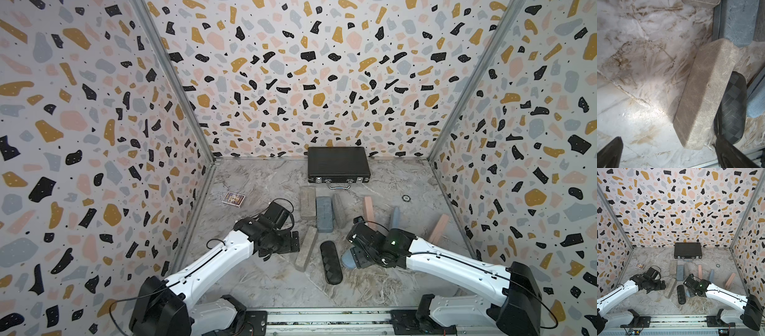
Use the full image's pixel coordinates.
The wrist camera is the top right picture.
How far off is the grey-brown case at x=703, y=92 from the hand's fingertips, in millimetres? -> 76 millimeters
